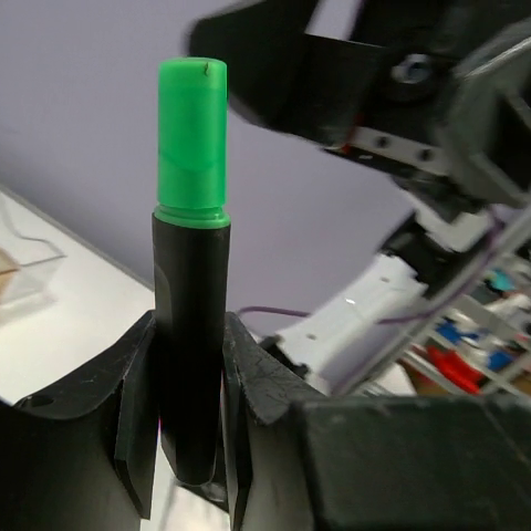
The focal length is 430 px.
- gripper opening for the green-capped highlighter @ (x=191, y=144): 18 mm
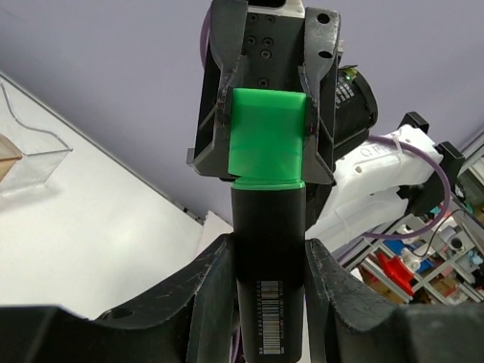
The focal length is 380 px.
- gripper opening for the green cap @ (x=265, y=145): 26 mm
